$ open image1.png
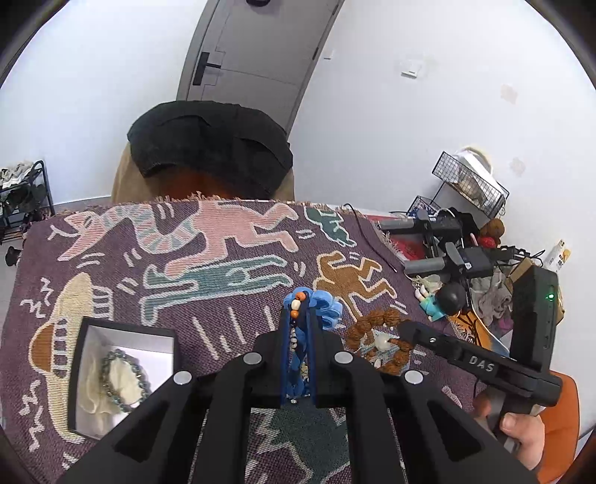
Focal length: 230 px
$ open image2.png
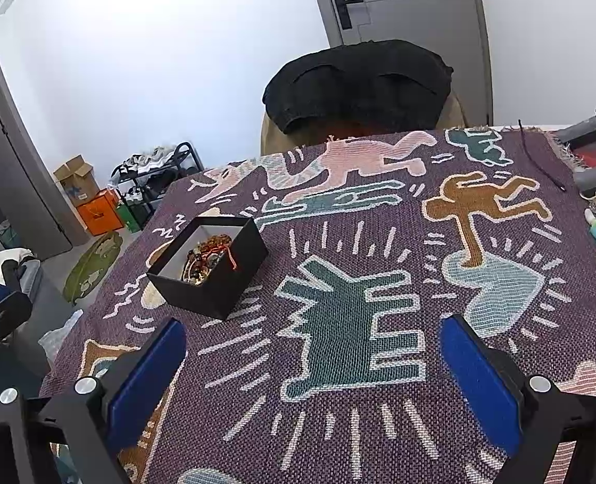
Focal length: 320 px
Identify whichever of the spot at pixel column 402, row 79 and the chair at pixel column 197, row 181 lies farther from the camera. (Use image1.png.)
The spot at pixel column 402, row 79
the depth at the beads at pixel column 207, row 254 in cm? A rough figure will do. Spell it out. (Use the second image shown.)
Forty centimetres
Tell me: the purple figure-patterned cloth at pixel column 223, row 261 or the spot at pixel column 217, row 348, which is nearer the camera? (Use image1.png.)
The spot at pixel column 217, row 348
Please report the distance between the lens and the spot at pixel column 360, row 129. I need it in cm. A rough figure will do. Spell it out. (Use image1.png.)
One hundred eight centimetres
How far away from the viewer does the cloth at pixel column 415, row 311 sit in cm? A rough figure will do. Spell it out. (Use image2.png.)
Thirty centimetres
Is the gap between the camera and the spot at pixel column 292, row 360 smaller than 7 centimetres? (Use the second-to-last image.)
Nope
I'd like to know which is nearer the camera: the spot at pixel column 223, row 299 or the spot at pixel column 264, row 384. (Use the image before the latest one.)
The spot at pixel column 264, row 384
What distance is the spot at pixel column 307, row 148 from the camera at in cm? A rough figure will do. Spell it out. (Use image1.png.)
One hundred forty-nine centimetres
